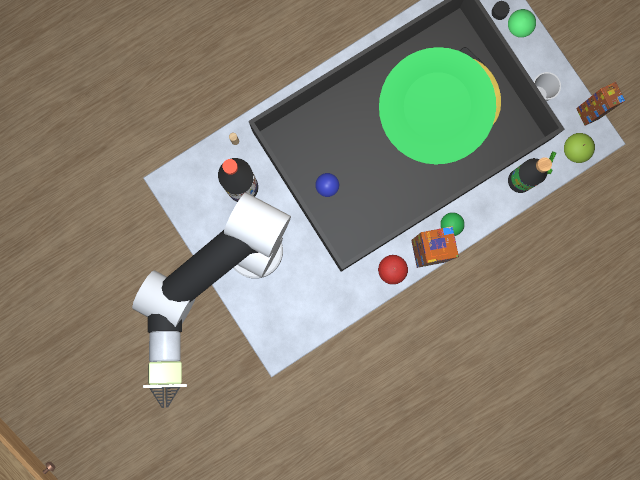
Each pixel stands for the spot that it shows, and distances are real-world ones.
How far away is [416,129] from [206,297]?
957mm

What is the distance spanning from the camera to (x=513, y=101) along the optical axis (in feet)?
6.947

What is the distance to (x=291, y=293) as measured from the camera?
2081mm

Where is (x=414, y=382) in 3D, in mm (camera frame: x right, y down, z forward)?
(287, 433, 2661)

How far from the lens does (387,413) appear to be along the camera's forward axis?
8.706 ft

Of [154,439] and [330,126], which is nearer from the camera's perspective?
[330,126]

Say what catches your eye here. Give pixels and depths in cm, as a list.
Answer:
- cap (500, 10): 211.3 cm
- plate (437, 105): 203.1 cm

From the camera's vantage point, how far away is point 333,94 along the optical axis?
6.951 ft

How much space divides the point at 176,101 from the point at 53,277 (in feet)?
2.174

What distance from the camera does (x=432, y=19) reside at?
208.2 cm

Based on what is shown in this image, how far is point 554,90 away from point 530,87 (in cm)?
8.9

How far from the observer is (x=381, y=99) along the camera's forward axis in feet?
6.685

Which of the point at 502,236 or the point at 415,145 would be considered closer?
the point at 415,145

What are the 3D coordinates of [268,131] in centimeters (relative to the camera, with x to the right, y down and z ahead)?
(-12.4, -26.2, 211.1)

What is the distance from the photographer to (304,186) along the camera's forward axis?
2100 millimetres

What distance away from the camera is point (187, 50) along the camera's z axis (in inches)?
108.20

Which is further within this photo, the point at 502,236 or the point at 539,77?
the point at 502,236

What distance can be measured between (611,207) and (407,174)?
3.017 feet
